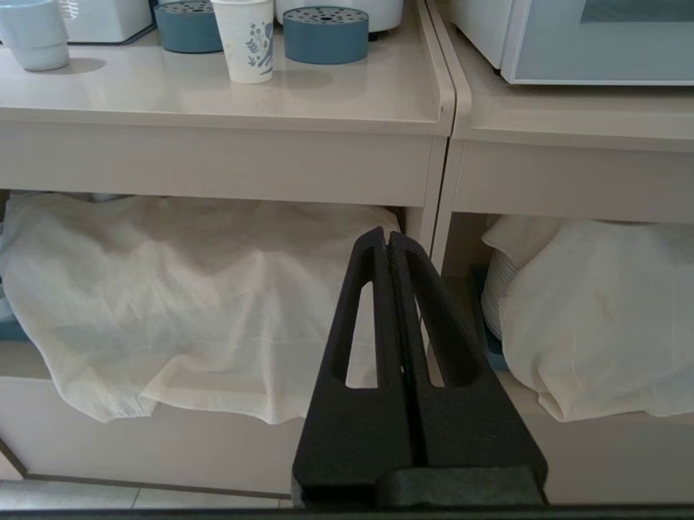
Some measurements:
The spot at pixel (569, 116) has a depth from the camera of 501 mm.
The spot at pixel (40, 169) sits 547 mm from the camera.
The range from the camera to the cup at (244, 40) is 531 mm.
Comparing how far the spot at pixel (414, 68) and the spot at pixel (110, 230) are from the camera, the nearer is the spot at pixel (414, 68).
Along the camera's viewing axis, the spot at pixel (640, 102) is 538 mm out.
